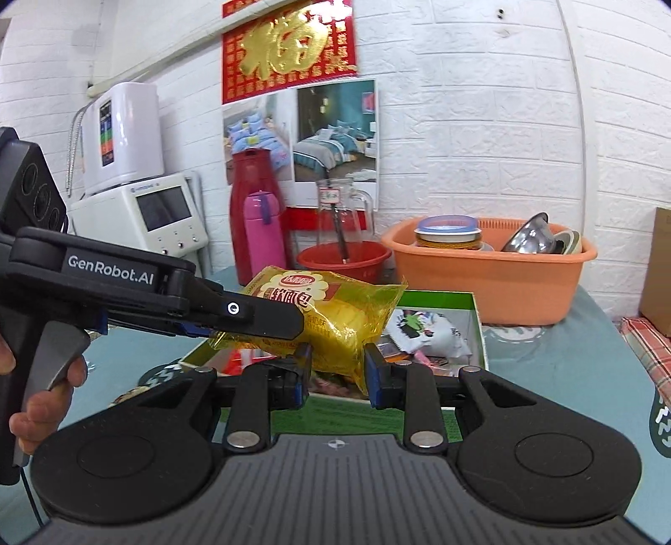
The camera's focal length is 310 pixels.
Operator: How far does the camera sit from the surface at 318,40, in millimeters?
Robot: Relative to the camera, the surface at 318,40 sits at a depth of 551 millimeters.
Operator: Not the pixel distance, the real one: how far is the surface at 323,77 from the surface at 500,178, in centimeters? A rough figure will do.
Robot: The distance from the surface at 323,77 to the surface at 500,178 is 42 centimeters.
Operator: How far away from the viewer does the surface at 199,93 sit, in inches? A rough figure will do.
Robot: In this image, the depth of the surface at 199,93 is roughly 28 inches.
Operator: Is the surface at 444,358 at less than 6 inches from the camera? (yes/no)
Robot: no
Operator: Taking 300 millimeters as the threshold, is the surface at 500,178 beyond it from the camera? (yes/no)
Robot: yes
